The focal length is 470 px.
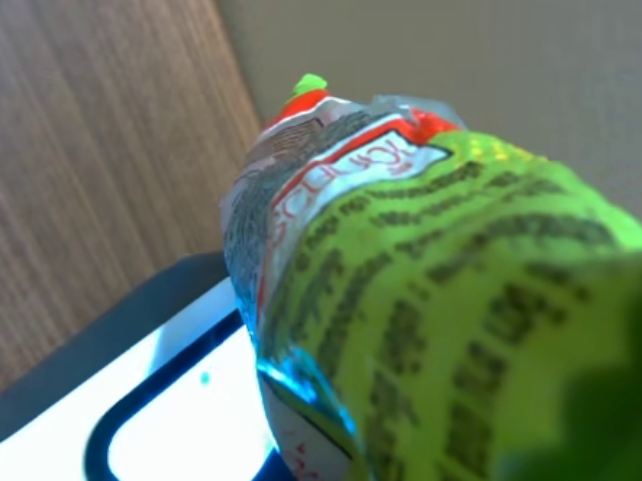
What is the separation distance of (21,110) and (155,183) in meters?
0.057

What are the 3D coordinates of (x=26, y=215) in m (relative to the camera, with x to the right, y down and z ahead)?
(-0.105, -0.009, 0.177)

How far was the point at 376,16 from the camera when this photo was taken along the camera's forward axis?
8.27 inches

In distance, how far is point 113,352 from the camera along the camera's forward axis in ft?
0.421

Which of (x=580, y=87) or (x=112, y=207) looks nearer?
(x=580, y=87)

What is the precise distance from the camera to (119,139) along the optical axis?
0.681 feet

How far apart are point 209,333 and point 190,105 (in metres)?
0.146

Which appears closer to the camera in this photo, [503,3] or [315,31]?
[503,3]

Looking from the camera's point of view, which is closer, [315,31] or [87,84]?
[87,84]

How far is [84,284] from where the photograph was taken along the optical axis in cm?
19.0

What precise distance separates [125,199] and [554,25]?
7.35 inches

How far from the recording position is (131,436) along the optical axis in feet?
0.407

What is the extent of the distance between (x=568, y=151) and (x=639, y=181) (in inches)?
1.14

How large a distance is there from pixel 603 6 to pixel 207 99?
0.601 ft

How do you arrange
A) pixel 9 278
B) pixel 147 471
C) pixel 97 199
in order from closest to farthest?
pixel 147 471 → pixel 9 278 → pixel 97 199

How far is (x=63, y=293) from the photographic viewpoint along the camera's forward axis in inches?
7.21

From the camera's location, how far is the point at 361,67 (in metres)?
0.224

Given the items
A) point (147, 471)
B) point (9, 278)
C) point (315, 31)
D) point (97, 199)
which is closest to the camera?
point (147, 471)

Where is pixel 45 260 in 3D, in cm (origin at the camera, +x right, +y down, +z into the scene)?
(-10.0, 0.7, 18.0)

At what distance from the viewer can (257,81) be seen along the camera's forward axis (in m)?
0.265

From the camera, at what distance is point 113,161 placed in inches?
8.06

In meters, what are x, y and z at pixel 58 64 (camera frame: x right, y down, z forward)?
(-0.103, -0.069, 0.191)

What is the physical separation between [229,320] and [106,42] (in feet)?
0.479
